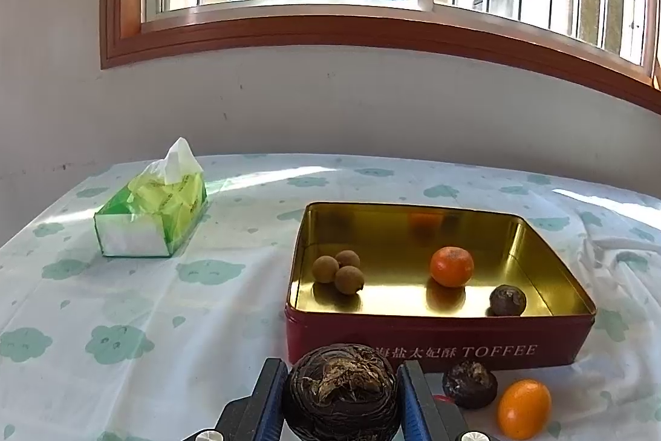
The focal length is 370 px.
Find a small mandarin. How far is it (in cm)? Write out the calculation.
Location: (451, 265)
Edge pixels: (429, 263), (473, 271)
Span in the image = √((473 − 429)² + (271 − 263)²) = 45 px
True span ≈ 4.2 cm
Distance from the camera = focal length × true span / span in the image = 370 × 4.2 / 45 = 34.5 cm
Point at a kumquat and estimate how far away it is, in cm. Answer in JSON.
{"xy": [524, 408], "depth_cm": 19.5}
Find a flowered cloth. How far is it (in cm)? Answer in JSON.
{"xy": [37, 347], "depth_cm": 24.1}
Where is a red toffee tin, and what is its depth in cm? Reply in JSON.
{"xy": [439, 347], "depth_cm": 24.0}
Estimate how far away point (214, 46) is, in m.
0.660
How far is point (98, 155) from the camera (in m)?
0.792
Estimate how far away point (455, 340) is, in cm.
23.7
